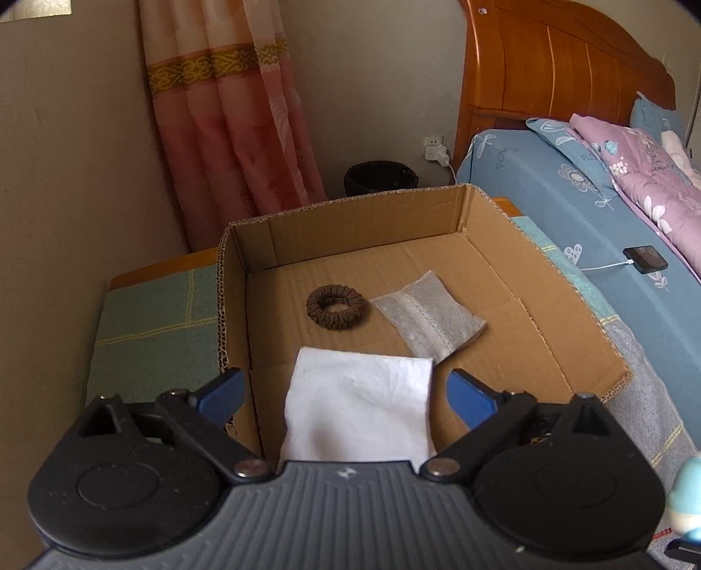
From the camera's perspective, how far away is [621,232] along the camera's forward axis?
56.2cm

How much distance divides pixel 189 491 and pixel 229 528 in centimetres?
1.3

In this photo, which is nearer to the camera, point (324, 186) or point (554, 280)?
point (554, 280)

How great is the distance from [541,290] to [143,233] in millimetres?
558

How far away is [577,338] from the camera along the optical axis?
0.659 ft

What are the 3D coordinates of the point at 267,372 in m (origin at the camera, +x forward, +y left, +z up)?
(0.233, 0.059, -0.057)

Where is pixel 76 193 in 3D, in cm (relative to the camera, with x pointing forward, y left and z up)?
(26.6, 31.2, 11.7)

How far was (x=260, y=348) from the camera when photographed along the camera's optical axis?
0.816ft

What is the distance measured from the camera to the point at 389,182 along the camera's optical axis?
1132mm

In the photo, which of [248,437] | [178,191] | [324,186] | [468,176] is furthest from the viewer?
[324,186]

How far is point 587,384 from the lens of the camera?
0.626 ft

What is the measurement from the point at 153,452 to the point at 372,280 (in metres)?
0.257

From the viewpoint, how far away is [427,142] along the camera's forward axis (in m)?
1.141

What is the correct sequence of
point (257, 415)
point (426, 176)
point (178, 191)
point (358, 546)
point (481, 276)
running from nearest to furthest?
point (358, 546) < point (257, 415) < point (481, 276) < point (178, 191) < point (426, 176)

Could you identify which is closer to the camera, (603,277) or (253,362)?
(253,362)

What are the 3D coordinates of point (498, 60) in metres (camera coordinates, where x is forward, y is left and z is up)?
(0.768, -0.490, 0.755)

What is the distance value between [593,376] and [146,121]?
0.757m

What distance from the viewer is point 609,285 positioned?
0.542 meters

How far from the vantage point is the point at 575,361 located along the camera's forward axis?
205mm

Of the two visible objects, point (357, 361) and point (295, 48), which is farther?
point (295, 48)

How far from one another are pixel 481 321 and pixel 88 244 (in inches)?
16.54

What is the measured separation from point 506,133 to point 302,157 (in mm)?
680

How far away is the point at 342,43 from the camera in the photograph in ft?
2.648
